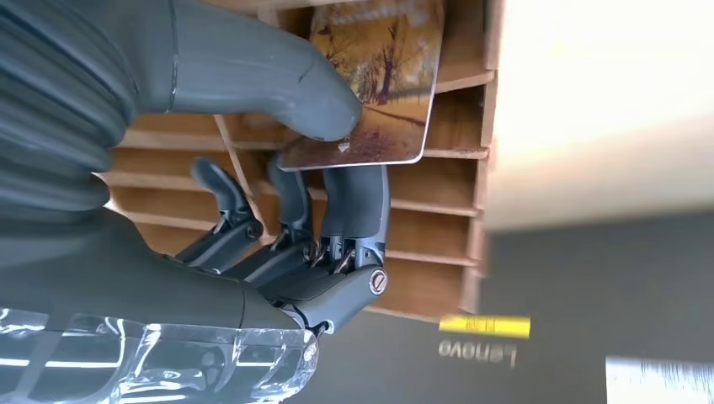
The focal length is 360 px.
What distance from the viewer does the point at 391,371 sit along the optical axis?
0.310m

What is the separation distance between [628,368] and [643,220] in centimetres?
12.5

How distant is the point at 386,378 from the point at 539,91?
25.3cm

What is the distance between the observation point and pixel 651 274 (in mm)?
257

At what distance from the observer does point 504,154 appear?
0.292m

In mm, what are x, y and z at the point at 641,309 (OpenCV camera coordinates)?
(196, 71, 246)

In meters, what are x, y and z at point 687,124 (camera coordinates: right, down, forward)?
(0.217, -0.053, 0.235)

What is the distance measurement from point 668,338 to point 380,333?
0.213 metres

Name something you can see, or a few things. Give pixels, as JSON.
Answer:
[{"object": "room key card", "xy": [383, 93]}]

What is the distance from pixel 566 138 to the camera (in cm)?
26.4

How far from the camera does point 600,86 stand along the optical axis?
0.741ft

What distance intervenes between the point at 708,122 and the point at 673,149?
0.083 ft

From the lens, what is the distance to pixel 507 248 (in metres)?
0.335

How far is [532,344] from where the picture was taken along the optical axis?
0.266m

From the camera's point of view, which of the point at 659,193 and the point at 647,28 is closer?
the point at 647,28

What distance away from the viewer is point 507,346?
0.275m
